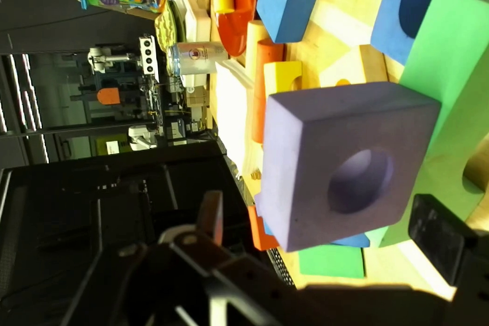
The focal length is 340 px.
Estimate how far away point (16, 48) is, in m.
3.785
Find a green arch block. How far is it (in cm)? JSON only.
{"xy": [450, 61], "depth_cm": 15.9}
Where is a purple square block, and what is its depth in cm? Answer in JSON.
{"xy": [314, 164], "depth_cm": 15.1}
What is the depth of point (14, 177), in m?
1.228
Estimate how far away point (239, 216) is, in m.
1.215
